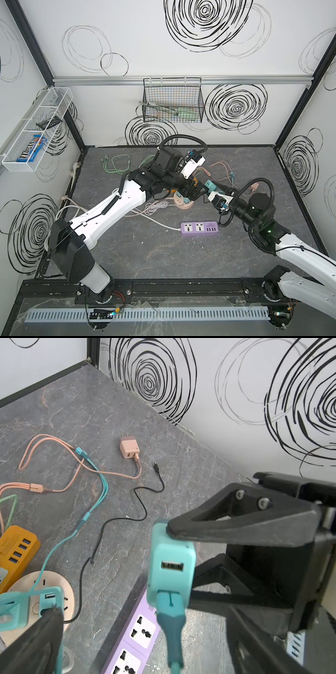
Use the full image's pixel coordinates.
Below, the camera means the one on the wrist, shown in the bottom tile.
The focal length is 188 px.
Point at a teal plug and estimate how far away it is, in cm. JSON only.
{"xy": [170, 567], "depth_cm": 10.8}
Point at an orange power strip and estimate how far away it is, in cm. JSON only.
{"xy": [17, 547], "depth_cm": 29.9}
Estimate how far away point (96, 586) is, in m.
0.334
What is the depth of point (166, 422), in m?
0.582
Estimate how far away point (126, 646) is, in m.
0.282
